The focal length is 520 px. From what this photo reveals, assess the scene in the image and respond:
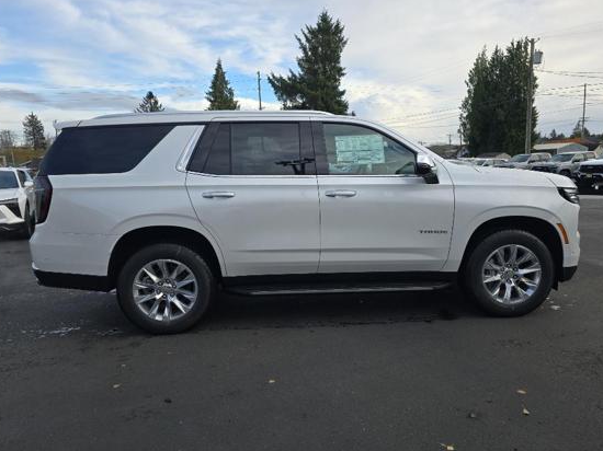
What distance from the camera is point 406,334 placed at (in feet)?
15.1

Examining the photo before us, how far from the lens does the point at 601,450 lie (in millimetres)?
2838

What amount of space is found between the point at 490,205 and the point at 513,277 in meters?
0.75

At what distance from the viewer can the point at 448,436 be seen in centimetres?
299

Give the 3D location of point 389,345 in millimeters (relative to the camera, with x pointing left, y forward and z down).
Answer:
(-740, 4361, 1006)

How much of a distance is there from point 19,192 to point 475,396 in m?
10.5

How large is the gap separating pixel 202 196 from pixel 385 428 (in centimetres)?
252

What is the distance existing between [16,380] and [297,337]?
2.21 meters

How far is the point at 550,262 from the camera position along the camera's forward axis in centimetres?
493

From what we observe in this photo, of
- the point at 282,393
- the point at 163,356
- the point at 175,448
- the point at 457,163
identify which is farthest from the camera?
the point at 457,163

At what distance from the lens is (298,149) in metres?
4.82

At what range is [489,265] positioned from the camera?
4.95 m

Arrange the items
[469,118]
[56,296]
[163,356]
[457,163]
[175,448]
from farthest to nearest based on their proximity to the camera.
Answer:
[469,118] > [56,296] > [457,163] > [163,356] > [175,448]

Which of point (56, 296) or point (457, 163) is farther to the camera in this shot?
point (56, 296)

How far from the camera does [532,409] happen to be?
327 centimetres

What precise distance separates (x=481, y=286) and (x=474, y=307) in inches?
15.7

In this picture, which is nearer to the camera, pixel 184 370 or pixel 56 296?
pixel 184 370

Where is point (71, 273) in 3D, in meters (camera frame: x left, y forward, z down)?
(2.03, 4.59, 0.42)

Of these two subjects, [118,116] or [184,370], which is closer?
[184,370]

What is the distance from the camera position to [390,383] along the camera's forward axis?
365 centimetres

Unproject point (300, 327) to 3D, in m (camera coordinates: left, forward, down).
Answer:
(0.01, 4.83, 0.95)

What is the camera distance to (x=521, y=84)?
55.0 m

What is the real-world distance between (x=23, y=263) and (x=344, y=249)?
246 inches
